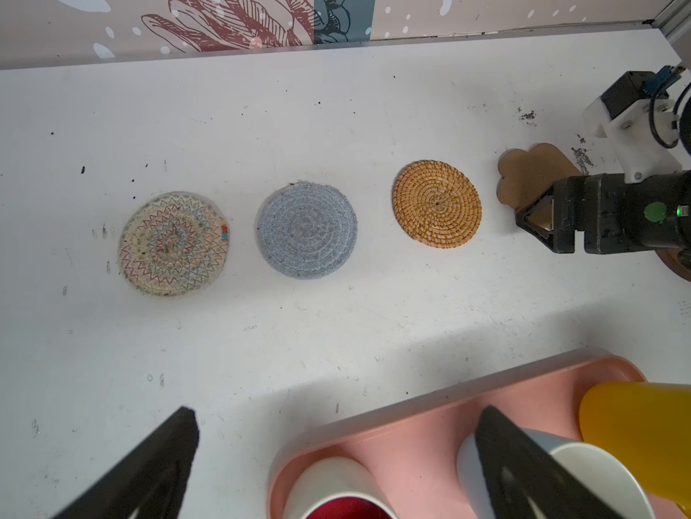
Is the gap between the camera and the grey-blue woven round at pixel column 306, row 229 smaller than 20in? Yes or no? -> yes
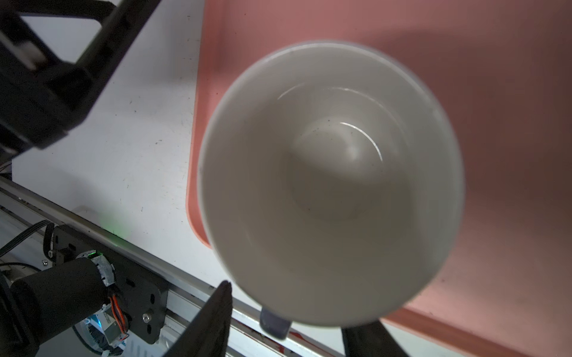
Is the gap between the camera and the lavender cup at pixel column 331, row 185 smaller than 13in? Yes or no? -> yes
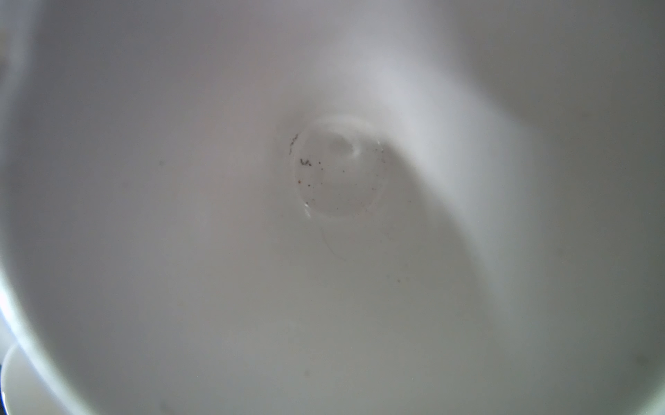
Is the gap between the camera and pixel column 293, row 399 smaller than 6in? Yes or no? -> yes
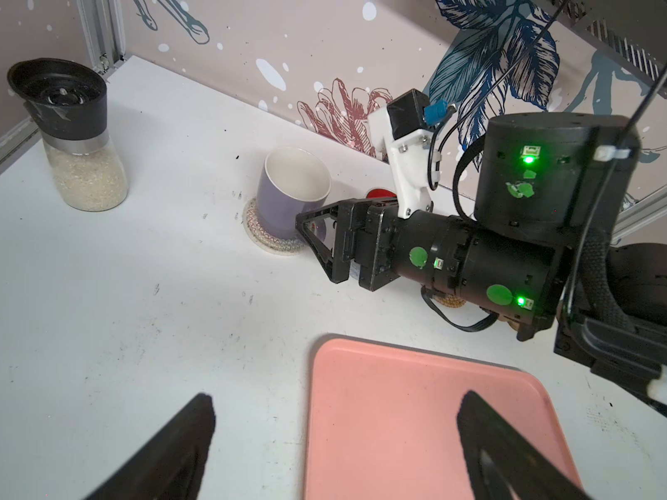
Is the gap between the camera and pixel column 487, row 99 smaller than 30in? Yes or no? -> yes
